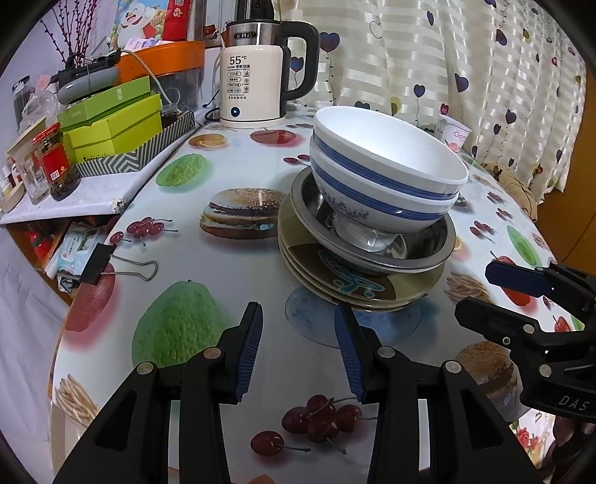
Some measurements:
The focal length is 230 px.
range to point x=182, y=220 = 21.7 centimeters
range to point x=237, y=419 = 10.4 centimeters
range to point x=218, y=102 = 52.9 centimeters
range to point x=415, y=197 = 10.7 centimeters
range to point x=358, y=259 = 12.0 centimeters
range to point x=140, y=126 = 30.1 centimeters
